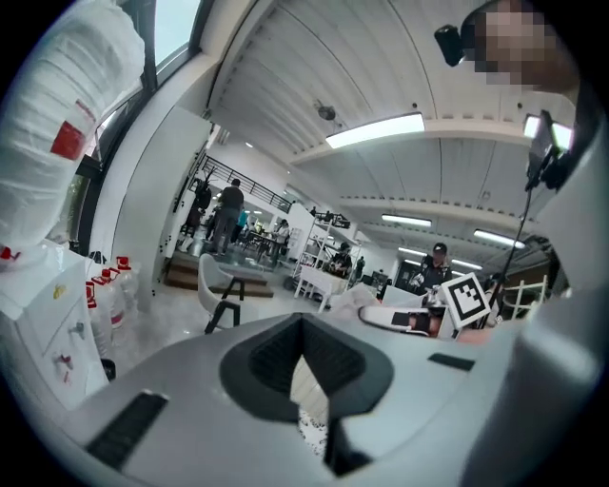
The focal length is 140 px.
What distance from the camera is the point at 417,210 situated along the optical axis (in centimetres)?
264.7

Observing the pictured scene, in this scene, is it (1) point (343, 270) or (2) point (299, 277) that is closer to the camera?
(1) point (343, 270)

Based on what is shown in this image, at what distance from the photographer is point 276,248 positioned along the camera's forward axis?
4229 mm

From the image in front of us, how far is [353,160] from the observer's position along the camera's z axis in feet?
7.61

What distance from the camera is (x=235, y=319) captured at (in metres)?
0.77

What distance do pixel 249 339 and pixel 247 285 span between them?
261.6 centimetres

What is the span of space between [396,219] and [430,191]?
1089 mm

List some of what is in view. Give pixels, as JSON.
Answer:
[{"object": "flowered seat", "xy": [311, 433]}]

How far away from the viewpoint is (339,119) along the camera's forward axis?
156.0cm

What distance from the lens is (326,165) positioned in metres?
2.79

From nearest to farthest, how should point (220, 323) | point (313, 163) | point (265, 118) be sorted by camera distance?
point (220, 323) → point (265, 118) → point (313, 163)

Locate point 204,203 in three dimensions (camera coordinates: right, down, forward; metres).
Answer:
(-1.915, -0.804, 2.456)

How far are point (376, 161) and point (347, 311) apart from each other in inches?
106.98

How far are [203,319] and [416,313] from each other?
1.76 metres

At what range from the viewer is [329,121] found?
1.66 metres

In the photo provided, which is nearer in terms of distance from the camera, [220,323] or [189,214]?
[220,323]

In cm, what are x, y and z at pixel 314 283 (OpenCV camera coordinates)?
(25.3, 78.6, 273.4)

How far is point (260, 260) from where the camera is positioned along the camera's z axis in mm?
4033
